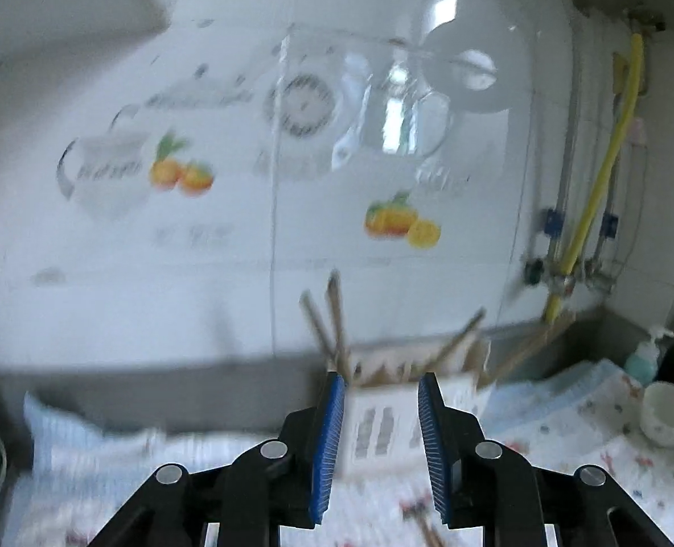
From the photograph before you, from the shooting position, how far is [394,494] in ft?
1.068

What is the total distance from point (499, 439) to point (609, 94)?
617 mm

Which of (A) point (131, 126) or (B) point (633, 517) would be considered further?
(A) point (131, 126)

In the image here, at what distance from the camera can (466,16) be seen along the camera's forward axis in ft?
1.060

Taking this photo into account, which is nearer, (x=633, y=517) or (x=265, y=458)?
(x=633, y=517)

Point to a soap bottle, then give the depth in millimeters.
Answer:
(645,358), 421 millimeters

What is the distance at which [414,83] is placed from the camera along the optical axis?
339mm

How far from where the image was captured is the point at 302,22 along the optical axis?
0.937ft

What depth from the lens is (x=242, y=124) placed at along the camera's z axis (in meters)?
0.307

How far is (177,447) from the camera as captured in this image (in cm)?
33.2

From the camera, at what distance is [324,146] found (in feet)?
1.107

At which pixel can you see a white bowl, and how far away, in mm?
(668, 412), 352 mm

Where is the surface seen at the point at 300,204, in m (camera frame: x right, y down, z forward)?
(-0.038, -0.069, 0.350)

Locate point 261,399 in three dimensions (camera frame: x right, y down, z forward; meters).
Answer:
(-0.090, 0.144, 0.383)

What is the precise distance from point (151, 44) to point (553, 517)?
41.1 cm

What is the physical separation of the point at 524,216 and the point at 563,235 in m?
0.104

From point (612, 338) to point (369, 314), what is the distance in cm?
53.7

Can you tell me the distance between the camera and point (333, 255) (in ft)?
1.242

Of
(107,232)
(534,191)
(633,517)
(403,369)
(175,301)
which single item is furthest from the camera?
(534,191)
